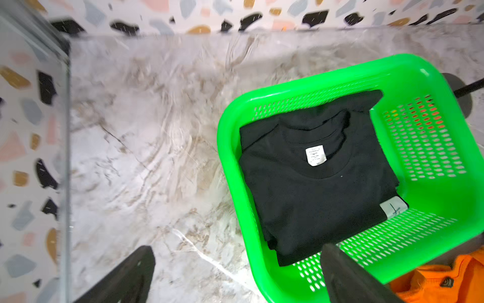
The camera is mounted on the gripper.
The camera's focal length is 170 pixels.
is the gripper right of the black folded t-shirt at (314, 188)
No

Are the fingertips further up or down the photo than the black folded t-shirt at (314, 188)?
Down

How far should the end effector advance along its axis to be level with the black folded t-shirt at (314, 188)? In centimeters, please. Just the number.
16.3

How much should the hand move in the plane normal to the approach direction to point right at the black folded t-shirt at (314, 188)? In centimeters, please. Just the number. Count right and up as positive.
[12.4, -8.2]

